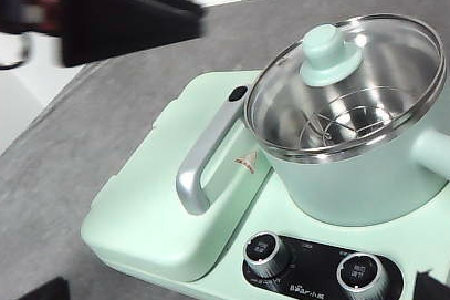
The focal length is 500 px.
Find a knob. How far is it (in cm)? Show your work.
Position in the image: (265, 250)
Edges: (253, 236), (278, 273)
Apparent span = sqrt((278 - 253)^2 + (273 - 236)^2) = 45 px
Physical span ≈ 3.7 cm
Distance from the camera = focal length * physical span / apparent span = 500 * 3.7 / 45 = 41.1 cm
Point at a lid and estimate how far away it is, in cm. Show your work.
Position in the image: (318, 110)
Edges: (252, 131), (440, 41)
Apparent span = sqrt((440 - 252)^2 + (131 - 41)^2) = 208 px
Physical span ≈ 15.2 cm
Distance from the camera = focal length * physical span / apparent span = 500 * 15.2 / 208 = 36.5 cm
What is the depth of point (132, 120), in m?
0.798
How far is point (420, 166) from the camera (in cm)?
35.8
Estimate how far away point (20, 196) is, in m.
0.786
